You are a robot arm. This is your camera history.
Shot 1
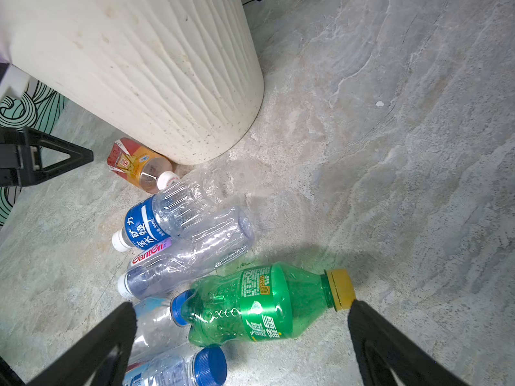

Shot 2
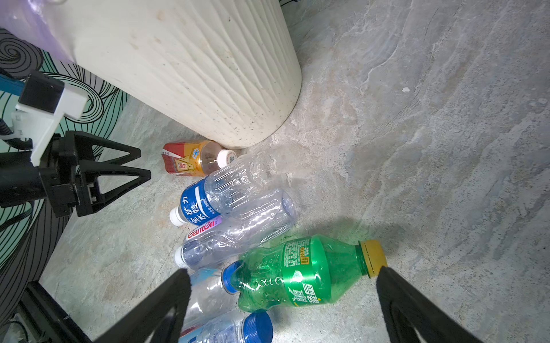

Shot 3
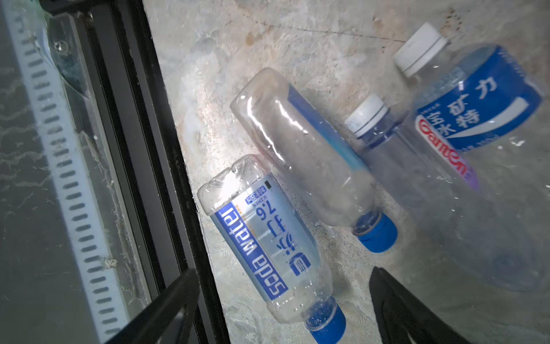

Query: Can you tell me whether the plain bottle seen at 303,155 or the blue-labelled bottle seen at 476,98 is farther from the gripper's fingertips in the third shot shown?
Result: blue-labelled bottle
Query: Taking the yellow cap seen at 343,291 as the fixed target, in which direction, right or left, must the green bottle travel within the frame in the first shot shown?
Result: right
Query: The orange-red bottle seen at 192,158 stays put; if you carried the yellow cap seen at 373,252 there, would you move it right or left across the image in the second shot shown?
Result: left
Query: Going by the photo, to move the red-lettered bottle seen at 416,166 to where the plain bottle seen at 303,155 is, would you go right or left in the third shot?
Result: left
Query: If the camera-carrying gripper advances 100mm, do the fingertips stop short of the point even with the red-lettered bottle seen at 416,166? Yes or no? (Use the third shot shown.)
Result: No.
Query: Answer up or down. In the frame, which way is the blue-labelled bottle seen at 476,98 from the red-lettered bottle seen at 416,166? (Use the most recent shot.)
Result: up
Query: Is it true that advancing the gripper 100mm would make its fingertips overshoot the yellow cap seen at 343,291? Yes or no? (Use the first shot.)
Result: Yes.
